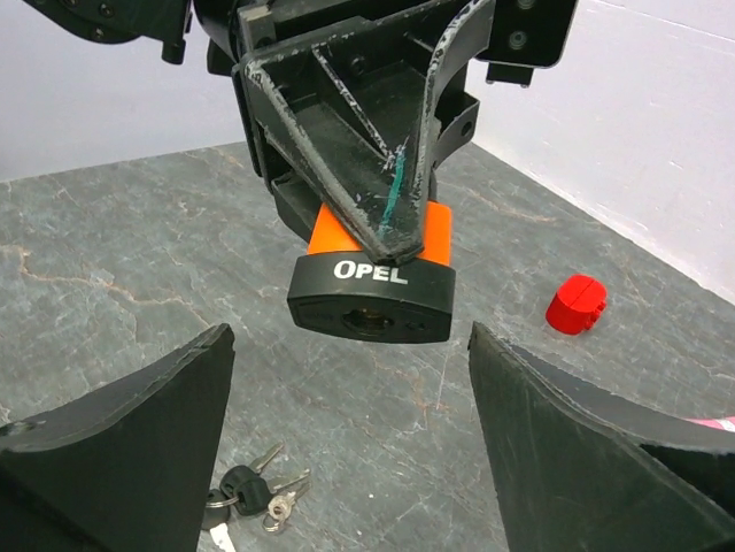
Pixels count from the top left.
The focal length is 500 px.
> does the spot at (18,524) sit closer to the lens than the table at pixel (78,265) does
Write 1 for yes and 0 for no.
1
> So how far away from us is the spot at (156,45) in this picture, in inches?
It's about 24.5 in away.
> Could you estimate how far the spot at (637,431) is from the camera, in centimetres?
7.1 cm from the camera.
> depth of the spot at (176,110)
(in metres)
The depth is 0.688 m.
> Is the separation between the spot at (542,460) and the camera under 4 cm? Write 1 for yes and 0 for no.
0
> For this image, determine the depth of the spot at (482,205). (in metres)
Close to 0.658 m.
